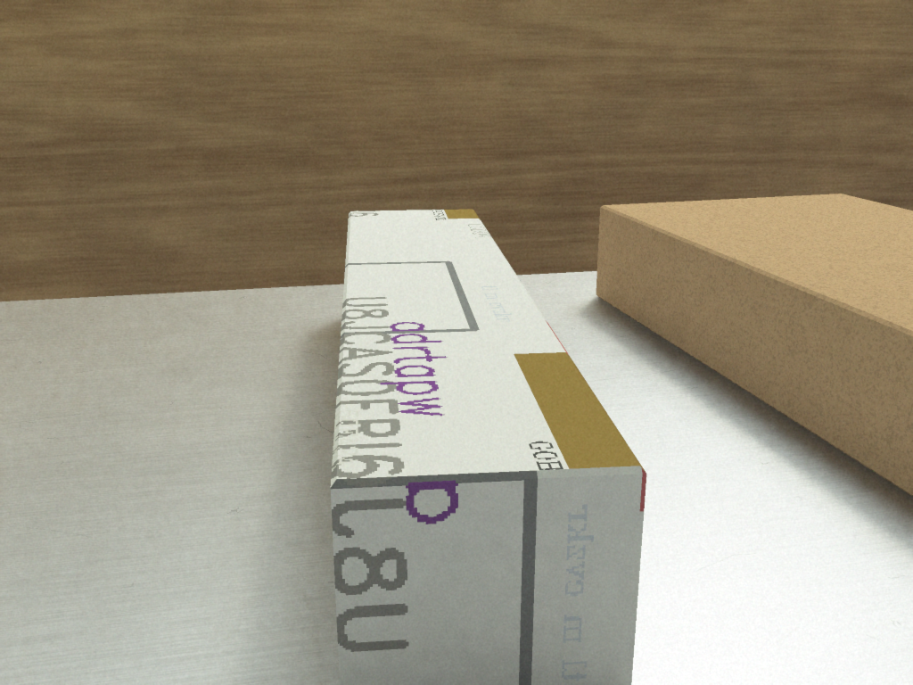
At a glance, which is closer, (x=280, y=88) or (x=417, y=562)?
(x=417, y=562)

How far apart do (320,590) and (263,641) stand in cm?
1.6

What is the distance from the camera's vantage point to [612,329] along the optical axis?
30.3 centimetres

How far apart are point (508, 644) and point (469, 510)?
0.022 m

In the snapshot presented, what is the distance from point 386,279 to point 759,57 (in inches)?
19.50

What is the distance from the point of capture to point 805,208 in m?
0.324

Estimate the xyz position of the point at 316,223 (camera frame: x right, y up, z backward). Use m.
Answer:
(-0.091, 0.077, -0.600)

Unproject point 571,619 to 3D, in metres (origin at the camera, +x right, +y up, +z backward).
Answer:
(0.016, -0.039, -0.131)

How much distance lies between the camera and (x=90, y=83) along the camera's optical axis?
547 mm

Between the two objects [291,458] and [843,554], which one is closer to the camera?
[843,554]

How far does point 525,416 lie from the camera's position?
141 millimetres

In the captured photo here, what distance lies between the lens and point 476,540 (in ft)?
0.411

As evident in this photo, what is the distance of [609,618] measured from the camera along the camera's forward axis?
0.131m

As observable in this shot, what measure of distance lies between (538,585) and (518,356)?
5.0cm

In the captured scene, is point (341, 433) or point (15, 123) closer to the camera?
point (341, 433)

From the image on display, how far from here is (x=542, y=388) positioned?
6.00 inches

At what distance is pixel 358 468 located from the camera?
124 mm
